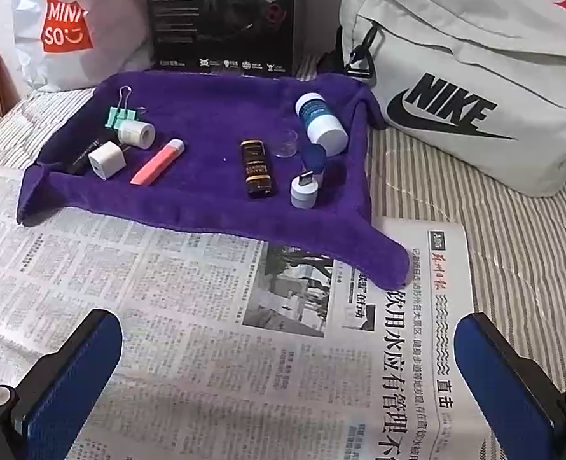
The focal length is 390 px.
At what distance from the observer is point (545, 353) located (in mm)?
255

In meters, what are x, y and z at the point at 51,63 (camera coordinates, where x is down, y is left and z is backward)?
(-0.235, 0.340, -0.462)

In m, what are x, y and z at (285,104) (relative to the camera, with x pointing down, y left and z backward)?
(-0.147, -0.003, -0.444)

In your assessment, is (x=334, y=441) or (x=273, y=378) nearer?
(x=334, y=441)

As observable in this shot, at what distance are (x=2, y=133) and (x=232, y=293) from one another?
1.434 feet

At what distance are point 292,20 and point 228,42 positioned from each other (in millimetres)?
96

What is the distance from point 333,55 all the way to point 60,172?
15.59 inches

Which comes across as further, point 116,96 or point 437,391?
point 116,96

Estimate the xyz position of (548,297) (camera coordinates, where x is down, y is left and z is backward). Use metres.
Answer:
(0.064, -0.234, -0.287)

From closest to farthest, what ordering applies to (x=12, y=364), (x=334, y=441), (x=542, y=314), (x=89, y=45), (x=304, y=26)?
(x=334, y=441), (x=12, y=364), (x=542, y=314), (x=89, y=45), (x=304, y=26)

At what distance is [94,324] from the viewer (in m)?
0.094

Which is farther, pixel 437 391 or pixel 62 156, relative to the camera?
pixel 62 156

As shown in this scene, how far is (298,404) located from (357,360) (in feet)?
0.175

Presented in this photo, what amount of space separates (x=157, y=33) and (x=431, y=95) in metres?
0.383

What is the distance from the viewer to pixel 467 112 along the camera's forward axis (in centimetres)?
34.9

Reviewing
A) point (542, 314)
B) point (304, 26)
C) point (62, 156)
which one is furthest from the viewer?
point (304, 26)

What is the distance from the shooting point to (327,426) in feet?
0.726

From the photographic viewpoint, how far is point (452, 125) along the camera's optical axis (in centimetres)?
36.9

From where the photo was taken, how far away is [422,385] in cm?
24.2

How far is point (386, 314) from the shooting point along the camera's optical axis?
0.932 ft

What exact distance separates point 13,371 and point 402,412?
0.924 ft

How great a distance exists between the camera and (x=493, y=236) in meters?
0.333

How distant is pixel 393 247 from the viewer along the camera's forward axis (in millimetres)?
292
